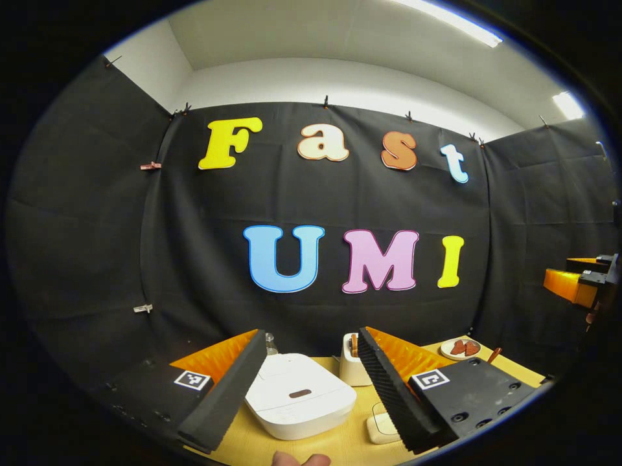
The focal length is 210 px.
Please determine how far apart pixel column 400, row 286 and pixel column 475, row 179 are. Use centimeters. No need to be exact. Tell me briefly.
Somewhere around 84 centimeters.

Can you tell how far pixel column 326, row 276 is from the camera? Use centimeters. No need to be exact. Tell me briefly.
The depth is 83 centimeters.

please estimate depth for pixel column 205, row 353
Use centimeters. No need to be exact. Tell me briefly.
9 centimeters from the camera.

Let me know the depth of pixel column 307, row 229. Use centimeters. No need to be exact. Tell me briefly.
Estimated at 84 centimeters.

